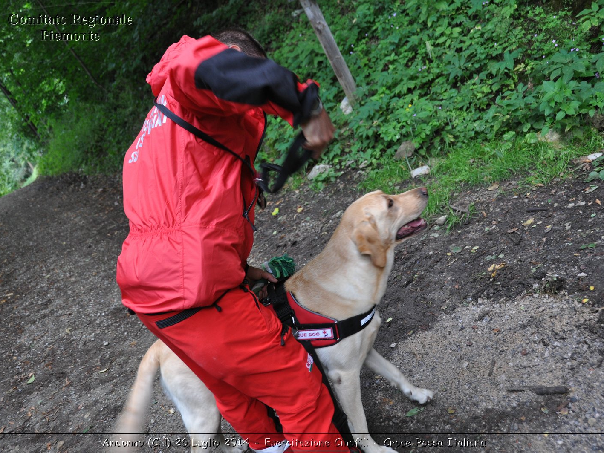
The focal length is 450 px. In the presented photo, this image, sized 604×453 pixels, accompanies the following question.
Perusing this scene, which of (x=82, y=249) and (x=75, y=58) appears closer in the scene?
(x=82, y=249)

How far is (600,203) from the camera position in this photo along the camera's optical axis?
367 cm

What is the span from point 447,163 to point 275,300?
3.12 meters

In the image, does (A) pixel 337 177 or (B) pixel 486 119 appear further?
(A) pixel 337 177

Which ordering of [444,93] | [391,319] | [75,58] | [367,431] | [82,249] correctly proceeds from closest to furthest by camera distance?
[367,431], [391,319], [444,93], [82,249], [75,58]

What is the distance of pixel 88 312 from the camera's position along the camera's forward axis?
6186mm

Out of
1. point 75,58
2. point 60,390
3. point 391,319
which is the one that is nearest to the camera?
point 391,319

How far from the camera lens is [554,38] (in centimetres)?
490

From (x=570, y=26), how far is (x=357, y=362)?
4.38 meters

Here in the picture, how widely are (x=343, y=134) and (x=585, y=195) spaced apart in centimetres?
332

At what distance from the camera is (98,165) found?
41.1ft

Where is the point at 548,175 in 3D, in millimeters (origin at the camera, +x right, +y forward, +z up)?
(2289, 4246, 471)

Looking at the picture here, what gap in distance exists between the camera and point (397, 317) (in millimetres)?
3903

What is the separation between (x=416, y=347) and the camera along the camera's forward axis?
355cm

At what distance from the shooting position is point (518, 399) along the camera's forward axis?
9.07ft

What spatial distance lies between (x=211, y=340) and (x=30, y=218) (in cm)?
1099

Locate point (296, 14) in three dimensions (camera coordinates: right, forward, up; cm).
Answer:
(-7, 612, 287)

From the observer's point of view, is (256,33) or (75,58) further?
(75,58)

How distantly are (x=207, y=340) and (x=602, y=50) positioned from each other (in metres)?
4.64

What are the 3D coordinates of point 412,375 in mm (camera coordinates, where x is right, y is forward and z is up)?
(814, 3342, -1097)

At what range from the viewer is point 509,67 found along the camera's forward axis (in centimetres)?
496

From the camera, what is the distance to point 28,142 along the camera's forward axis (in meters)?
19.0

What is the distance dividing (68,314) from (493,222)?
5593 mm
